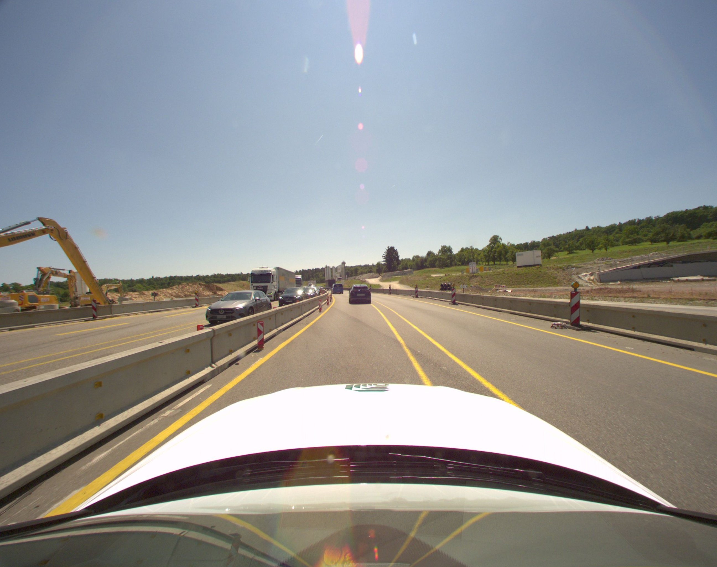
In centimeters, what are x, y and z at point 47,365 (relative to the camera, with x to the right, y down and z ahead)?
(-696, 180, 590)

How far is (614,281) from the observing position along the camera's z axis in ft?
142

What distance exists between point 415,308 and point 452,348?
428 inches

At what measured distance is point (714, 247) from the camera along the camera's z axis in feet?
159

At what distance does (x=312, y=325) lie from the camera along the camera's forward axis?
409 inches

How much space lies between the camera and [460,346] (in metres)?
6.61

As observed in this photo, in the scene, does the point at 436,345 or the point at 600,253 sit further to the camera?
the point at 600,253

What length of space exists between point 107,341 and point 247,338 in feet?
18.8

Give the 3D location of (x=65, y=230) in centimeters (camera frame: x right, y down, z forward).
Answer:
(-2343, -399, 2113)

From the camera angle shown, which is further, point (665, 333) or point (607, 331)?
point (607, 331)

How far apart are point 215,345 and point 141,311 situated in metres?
18.8

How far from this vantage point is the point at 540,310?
11.0m

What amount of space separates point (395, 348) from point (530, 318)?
762 cm

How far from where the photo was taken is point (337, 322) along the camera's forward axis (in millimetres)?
11317

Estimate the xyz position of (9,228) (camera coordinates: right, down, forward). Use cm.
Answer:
(-2355, -349, 1786)

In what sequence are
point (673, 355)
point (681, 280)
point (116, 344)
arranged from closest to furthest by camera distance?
point (673, 355) → point (116, 344) → point (681, 280)

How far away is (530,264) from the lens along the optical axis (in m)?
54.7

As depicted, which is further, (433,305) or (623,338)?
(433,305)

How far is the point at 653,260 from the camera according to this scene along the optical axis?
142 ft

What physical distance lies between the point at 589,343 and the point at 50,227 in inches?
1274

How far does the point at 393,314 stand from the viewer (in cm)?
1368

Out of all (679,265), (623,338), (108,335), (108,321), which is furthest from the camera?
(679,265)

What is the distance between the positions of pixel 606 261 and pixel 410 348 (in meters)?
61.8
